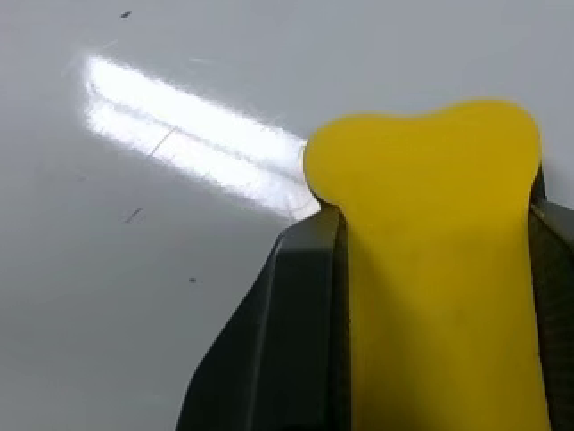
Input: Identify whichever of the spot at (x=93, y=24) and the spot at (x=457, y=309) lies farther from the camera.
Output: the spot at (x=93, y=24)
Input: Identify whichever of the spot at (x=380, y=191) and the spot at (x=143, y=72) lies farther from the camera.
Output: the spot at (x=143, y=72)
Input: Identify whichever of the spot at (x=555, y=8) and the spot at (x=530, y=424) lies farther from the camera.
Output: the spot at (x=555, y=8)
